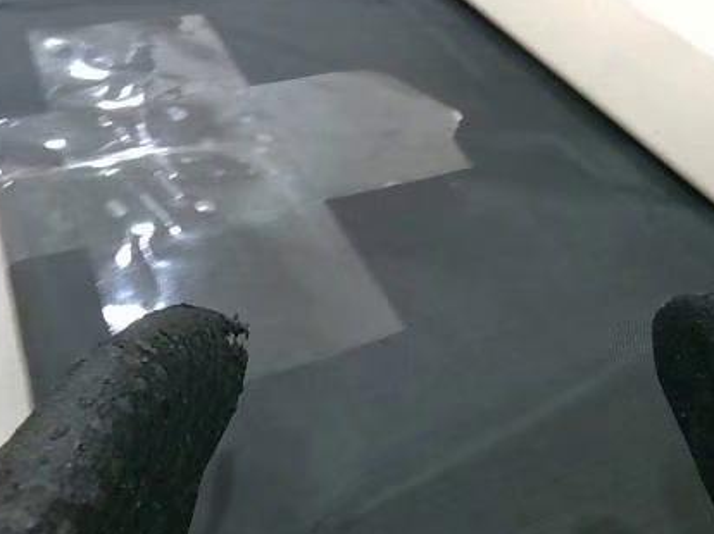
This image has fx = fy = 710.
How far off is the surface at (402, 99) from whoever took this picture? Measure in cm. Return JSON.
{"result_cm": 24.0}

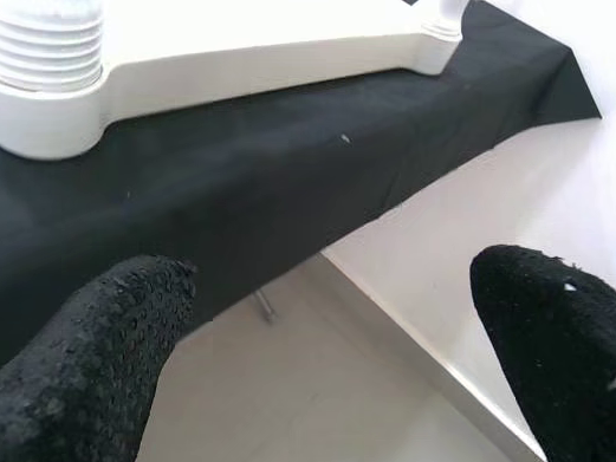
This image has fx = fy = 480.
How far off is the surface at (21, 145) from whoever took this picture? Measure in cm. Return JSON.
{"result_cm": 19.6}

